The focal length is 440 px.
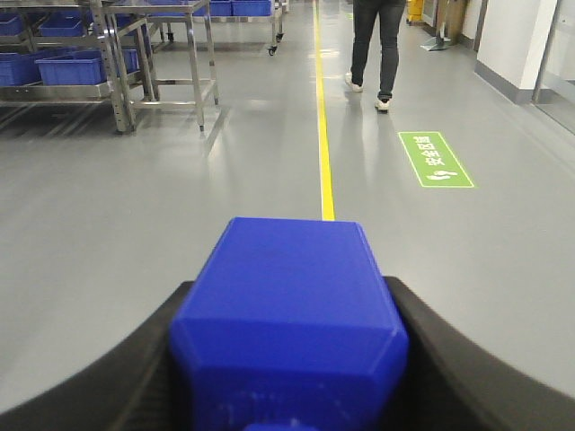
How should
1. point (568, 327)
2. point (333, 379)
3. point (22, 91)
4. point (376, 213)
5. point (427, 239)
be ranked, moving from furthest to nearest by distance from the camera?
1. point (22, 91)
2. point (376, 213)
3. point (427, 239)
4. point (568, 327)
5. point (333, 379)

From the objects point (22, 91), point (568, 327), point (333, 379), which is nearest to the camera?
point (333, 379)

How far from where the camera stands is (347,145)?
2725 millimetres

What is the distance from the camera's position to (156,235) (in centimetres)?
191.0

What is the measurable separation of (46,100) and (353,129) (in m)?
1.906

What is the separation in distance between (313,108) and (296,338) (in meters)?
3.336

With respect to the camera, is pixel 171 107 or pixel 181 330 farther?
pixel 171 107

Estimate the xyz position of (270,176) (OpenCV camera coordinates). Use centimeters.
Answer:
(-8.6, -12.8, 237.2)

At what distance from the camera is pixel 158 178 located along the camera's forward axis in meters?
2.376

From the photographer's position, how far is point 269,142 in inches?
109.65

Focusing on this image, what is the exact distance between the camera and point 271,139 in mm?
2813

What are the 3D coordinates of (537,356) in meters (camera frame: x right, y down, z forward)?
(0.739, 0.463, 1.320)

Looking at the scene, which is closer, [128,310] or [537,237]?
[128,310]

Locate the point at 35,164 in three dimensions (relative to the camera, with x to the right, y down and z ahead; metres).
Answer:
(-1.429, -0.202, 2.549)

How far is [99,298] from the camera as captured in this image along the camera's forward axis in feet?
5.167

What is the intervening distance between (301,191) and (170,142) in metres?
1.041

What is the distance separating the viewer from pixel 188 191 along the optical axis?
2243 millimetres

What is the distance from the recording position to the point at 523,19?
126.89 inches

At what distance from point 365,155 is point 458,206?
67.7cm

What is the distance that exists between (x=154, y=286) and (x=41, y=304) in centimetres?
37.4

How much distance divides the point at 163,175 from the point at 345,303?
95.09 inches

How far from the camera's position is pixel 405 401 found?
3.44 inches
